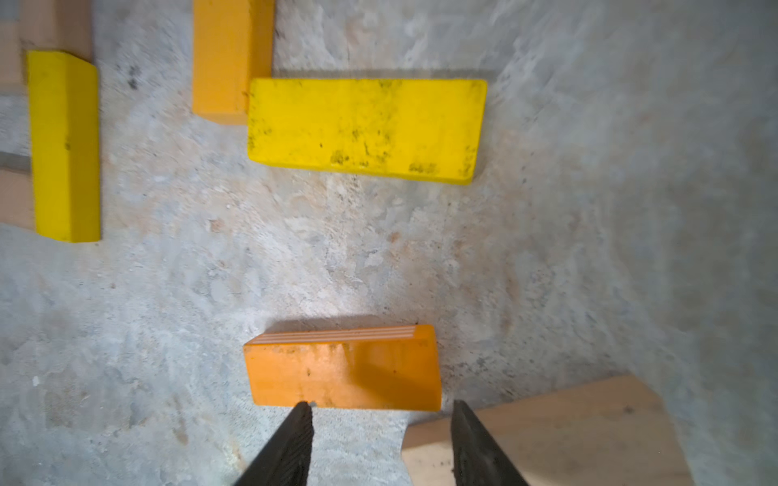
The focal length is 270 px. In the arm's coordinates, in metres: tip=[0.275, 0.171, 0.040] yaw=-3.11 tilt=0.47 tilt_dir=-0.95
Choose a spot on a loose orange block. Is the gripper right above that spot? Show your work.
Loose orange block: pixel (343, 365)
Where the gripper would land: (389, 390)
Gap right in the picture ≈ -0.020 m
Gap up in the picture ≈ 0.008 m
Picture right, in the arm's axes = (cos(yaw), sin(yaw)) = (cos(-3.11), sin(-3.11)) = (-1.000, -0.032)
Picture up, in the arm's axes = (-sin(yaw), cos(yaw)) = (0.032, -1.000)
Move = gap right × picture right + gap up × picture up = -0.020 × (-1.000, -0.032) + 0.008 × (0.032, -1.000) = (0.020, -0.007) m
New position = tip + move = (0.275, 0.171) + (0.020, -0.007) = (0.295, 0.164) m
Length of the move = √(0.020² + (-0.007)²) = 0.021 m
Lined up (within 0.02 m)? 0.021 ≥ 0.02, so no
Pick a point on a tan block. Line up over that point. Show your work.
Tan block: pixel (547, 433)
Where the gripper would land: (389, 390)
Gap right in the picture ≈ 0.058 m
Gap up in the picture ≈ -0.009 m
Picture right, in the arm's axes = (cos(yaw), sin(yaw)) = (cos(-3.11), sin(-3.11)) = (-1.000, -0.032)
Picture up, in the arm's axes = (-sin(yaw), cos(yaw)) = (0.032, -1.000)
Move = gap right × picture right + gap up × picture up = 0.058 × (-1.000, -0.032) + (-0.009) × (0.032, -1.000) = (-0.058, 0.007) m
New position = tip + move = (0.275, 0.171) + (-0.058, 0.007) = (0.217, 0.178) m
Length of the move = √((-0.058)² + 0.007²) = 0.058 m
Lined up to begin with (within 0.02 m)? 0.058 ≥ 0.02, so no
